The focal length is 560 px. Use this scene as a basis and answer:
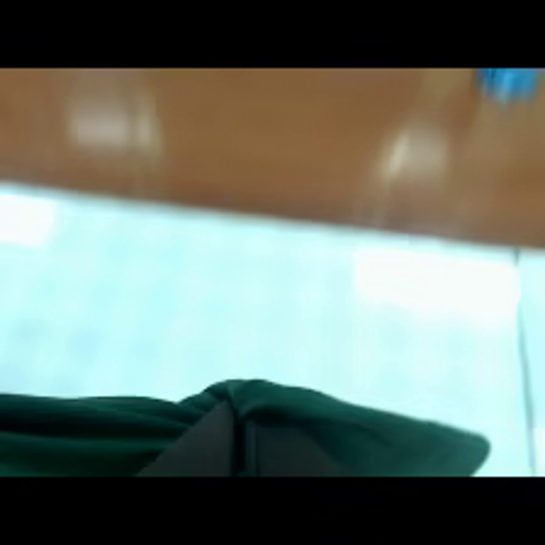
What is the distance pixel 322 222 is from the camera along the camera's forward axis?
0.828m

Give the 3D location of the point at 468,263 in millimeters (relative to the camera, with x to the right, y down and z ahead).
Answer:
(328, -55, 791)

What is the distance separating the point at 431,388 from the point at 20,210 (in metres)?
0.632

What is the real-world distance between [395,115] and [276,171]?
0.565 feet

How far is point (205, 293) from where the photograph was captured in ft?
2.513

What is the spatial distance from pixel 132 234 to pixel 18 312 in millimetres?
192

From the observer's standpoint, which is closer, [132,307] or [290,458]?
[290,458]

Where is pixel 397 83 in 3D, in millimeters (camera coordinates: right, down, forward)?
(195, -265, 677)

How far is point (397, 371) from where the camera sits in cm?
71.0

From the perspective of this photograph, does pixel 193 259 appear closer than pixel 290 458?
No

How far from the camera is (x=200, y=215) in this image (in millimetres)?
831

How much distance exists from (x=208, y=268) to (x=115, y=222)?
16.0 cm

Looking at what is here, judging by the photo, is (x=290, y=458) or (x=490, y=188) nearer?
(x=290, y=458)

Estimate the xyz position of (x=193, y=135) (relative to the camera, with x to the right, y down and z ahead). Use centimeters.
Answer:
(-5.8, -22.4, 74.5)

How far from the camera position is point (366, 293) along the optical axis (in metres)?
0.767

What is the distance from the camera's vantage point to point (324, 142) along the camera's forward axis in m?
0.745

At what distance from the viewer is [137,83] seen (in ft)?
2.280

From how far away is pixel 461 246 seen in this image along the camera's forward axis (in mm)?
807

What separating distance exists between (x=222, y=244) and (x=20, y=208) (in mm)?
310

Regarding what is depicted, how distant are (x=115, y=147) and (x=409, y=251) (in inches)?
17.30

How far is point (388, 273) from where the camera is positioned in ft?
2.567
